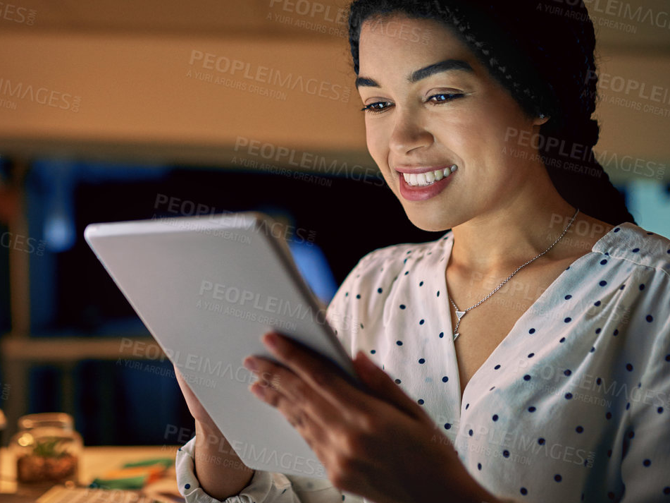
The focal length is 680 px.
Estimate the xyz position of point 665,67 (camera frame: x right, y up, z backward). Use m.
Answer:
(1.79, 1.02, -4.01)

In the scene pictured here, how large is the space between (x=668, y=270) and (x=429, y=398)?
0.37m

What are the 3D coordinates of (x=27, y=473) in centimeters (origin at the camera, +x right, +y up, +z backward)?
(-62, -45, -130)

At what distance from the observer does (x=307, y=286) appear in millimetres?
621

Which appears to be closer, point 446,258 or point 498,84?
point 498,84

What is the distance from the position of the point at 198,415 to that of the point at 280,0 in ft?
8.83

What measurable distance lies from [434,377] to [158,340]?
47 cm

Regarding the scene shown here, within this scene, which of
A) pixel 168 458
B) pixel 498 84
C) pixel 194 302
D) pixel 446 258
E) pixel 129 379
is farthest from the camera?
pixel 129 379

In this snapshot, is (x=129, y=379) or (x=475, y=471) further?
(x=129, y=379)

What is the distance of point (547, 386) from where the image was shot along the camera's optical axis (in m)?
0.95

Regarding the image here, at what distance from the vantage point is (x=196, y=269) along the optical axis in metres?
0.66

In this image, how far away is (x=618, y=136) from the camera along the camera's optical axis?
3.99 metres

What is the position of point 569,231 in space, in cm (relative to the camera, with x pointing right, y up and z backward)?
(37, 3, -115)

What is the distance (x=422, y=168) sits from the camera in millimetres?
1040

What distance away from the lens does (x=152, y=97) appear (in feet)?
11.9

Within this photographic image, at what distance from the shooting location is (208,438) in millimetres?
936

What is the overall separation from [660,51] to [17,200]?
3.60 m

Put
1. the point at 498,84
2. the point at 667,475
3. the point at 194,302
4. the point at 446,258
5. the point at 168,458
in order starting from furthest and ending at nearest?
the point at 168,458 → the point at 446,258 → the point at 498,84 → the point at 667,475 → the point at 194,302

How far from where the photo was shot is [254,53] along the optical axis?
3.72 m

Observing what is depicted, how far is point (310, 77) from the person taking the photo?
12.2ft

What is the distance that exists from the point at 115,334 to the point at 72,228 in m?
0.64

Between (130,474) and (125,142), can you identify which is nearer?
(130,474)

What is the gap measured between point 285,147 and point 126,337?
1.34 meters
